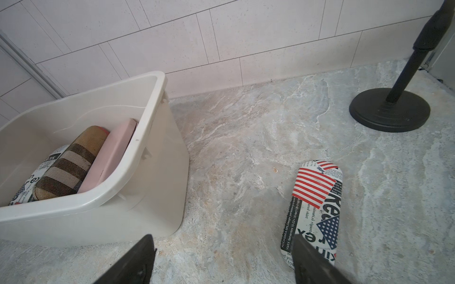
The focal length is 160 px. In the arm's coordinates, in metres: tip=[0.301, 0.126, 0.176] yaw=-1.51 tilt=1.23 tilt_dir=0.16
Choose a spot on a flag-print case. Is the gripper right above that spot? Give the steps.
Flag-print case: at (313, 213)
Where the gripper would land: (253, 281)
Error right in the image ≈ 0.092 m
Error up in the image ≈ 0.061 m
Image right, in the arm's axes = (cos(yaw), sin(yaw)) = (cos(-1.51), sin(-1.51)) = (0.061, -0.998)
Image up, in the arm's axes = (-sin(yaw), cos(yaw)) = (0.998, 0.061)
Move = error right × image right + error up × image up = 0.092 × (0.061, -0.998) + 0.061 × (0.998, 0.061) = (0.066, -0.088) m
Target = tip + move = (0.301, 0.126) + (0.066, -0.088) = (0.367, 0.038) m
Length of the move = √(0.066² + (-0.088)²) = 0.110 m
Lined up (within 0.02 m)? 0.110 ≥ 0.02, so no
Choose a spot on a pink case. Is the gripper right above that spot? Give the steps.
Pink case: at (111, 153)
Where the gripper would land: (253, 281)
Error right in the image ≈ -0.182 m
Error up in the image ≈ 0.135 m
Image right, in the arm's axes = (cos(yaw), sin(yaw)) = (cos(-1.51), sin(-1.51)) = (0.061, -0.998)
Image up, in the arm's axes = (-sin(yaw), cos(yaw)) = (0.998, 0.061)
Move = error right × image right + error up × image up = -0.182 × (0.061, -0.998) + 0.135 × (0.998, 0.061) = (0.124, 0.190) m
Target = tip + move = (0.301, 0.126) + (0.124, 0.190) = (0.425, 0.316) m
Length of the move = √(0.124² + 0.190²) = 0.227 m
Lined up (within 0.02 m)? 0.227 ≥ 0.02, so no
